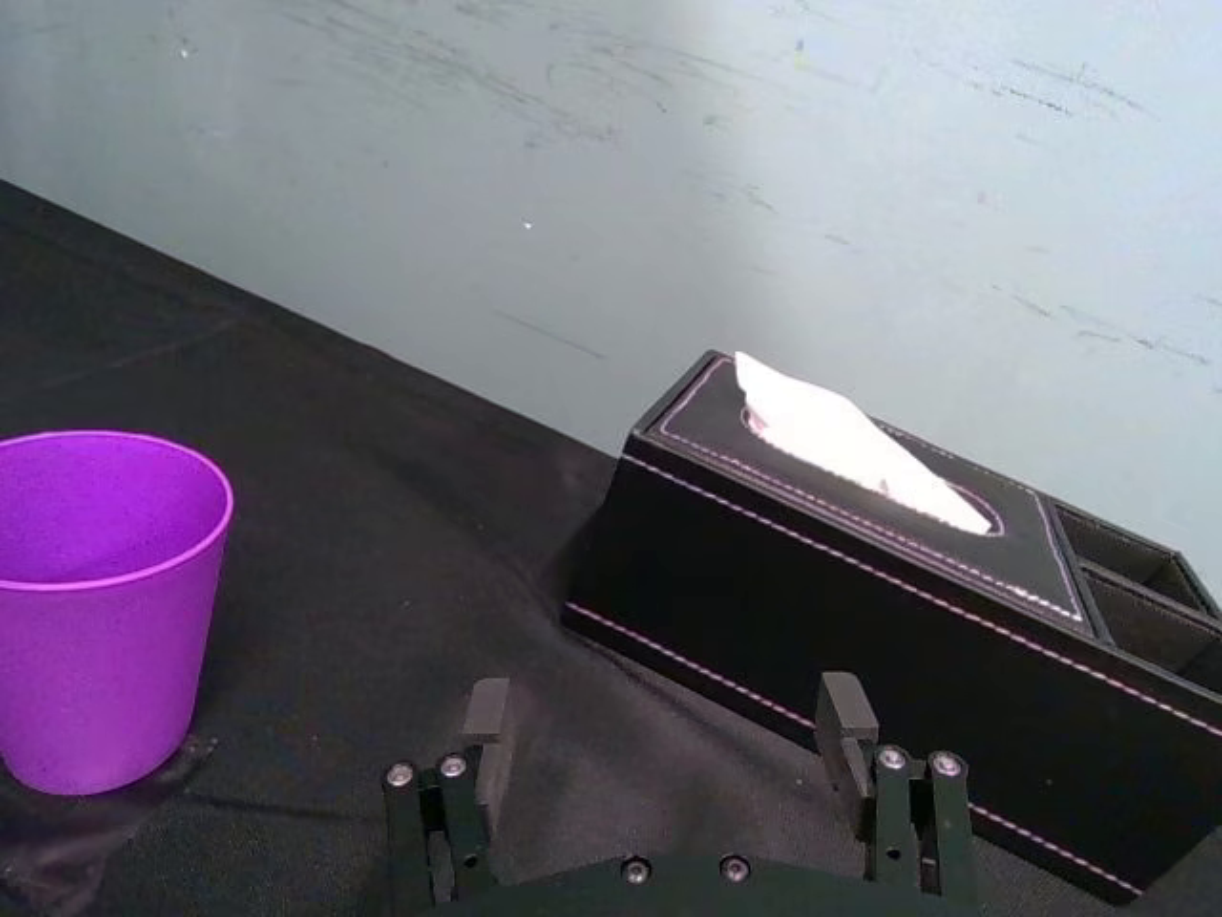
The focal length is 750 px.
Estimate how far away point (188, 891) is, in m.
0.188
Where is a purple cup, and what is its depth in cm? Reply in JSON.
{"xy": [105, 602], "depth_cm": 16.0}
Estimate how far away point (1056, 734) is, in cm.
25.8
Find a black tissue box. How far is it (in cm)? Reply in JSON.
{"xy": [860, 633], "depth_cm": 26.9}
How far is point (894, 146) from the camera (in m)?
0.570
